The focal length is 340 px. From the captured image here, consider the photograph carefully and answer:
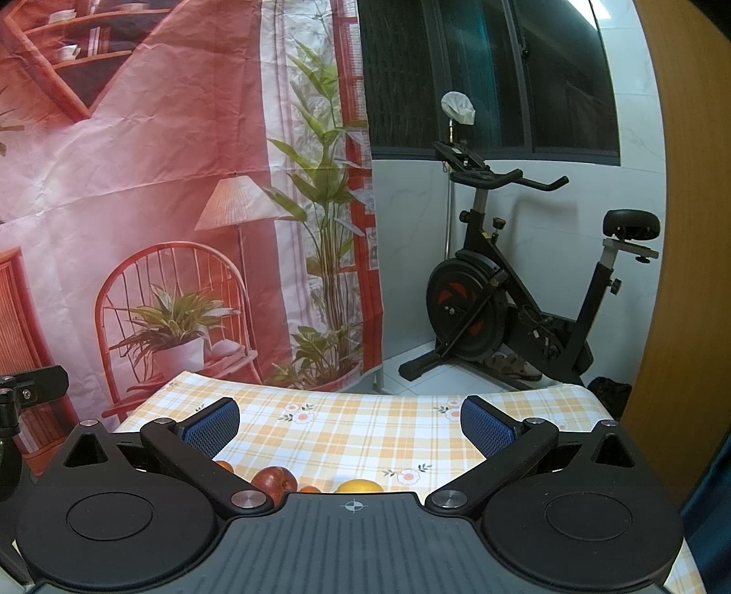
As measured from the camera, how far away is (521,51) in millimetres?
1099

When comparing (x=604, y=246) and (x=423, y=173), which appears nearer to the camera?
(x=604, y=246)

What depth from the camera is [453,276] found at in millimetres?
1448

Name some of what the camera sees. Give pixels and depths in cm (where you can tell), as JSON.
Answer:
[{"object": "red apple", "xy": [273, 481], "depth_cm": 37.4}, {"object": "exercise bike", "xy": [511, 292], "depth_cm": 123.3}, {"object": "yellow fruit", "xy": [359, 485], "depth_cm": 36.3}, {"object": "table", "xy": [365, 438], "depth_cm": 51.7}, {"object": "small orange fruit", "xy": [310, 489]}]

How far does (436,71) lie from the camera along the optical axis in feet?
5.01

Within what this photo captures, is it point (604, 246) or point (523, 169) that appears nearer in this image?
point (604, 246)

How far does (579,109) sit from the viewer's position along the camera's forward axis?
103.4 cm

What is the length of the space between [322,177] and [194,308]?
20.26 inches

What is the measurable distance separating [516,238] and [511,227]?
0.06 m

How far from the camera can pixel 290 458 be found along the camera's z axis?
48.4 cm

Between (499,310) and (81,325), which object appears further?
(499,310)

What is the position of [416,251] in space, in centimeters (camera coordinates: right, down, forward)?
(33.0, -33.5, 164.5)

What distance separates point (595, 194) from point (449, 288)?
783 mm

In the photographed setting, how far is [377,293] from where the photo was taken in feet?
3.91

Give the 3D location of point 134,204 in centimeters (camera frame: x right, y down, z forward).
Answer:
(-47.4, -25.2, 60.8)

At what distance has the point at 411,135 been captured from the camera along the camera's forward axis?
163.8cm

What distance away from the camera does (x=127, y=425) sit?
21.67 inches

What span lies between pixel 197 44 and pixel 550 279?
5.030 feet
